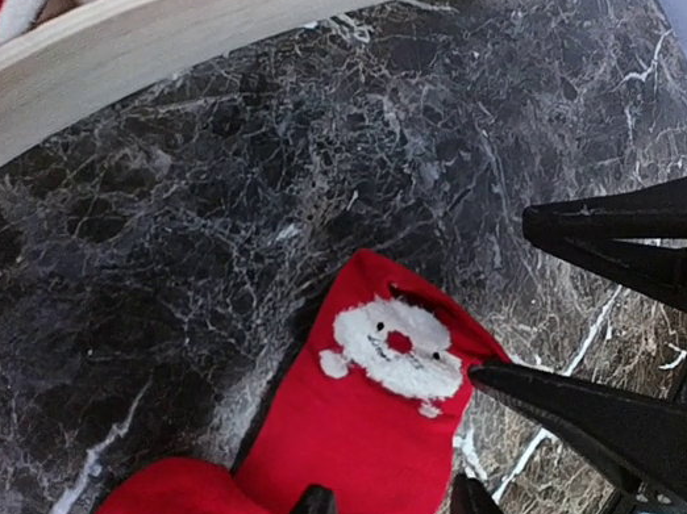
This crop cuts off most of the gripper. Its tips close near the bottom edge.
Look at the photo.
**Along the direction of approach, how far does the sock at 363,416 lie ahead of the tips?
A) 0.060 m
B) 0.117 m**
A

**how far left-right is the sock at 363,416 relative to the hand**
0.009 m left

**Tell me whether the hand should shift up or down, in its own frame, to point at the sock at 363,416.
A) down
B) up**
A

